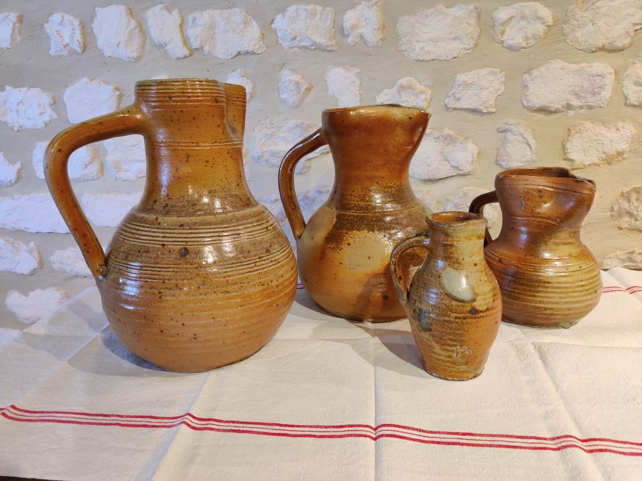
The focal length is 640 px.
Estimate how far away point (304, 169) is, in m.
0.926
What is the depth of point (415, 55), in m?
0.862
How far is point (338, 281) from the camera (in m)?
0.698
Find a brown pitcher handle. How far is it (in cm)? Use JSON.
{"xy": [62, 176], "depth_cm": 58.2}
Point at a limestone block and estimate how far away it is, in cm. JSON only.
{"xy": [567, 86], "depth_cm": 84.7}
